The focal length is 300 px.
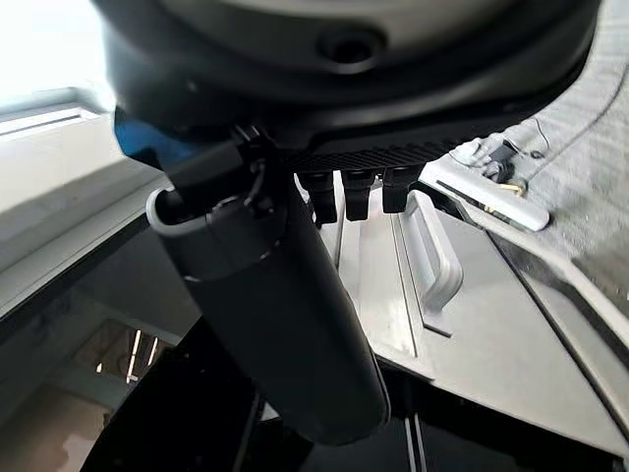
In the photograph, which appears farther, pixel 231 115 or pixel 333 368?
pixel 333 368

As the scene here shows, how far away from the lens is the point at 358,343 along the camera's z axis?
80 mm

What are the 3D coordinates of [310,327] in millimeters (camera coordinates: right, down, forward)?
(-1, 19, 69)

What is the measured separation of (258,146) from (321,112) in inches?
0.53

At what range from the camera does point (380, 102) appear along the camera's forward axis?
0.165 feet

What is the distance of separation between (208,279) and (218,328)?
1.4cm

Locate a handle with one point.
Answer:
(431,261)

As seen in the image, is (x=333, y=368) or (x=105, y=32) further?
(x=333, y=368)

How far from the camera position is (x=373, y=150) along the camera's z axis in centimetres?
7.0

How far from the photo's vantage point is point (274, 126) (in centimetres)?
5.5

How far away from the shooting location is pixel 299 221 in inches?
2.58

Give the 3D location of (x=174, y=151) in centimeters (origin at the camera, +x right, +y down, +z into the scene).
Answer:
(-2.6, -1.8, 5.6)

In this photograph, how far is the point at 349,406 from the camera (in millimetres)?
81

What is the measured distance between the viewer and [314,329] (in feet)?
0.227

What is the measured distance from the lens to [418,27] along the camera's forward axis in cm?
4.2

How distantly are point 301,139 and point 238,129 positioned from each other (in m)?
0.012

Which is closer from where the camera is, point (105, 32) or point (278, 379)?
point (105, 32)

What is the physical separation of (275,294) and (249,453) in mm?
106
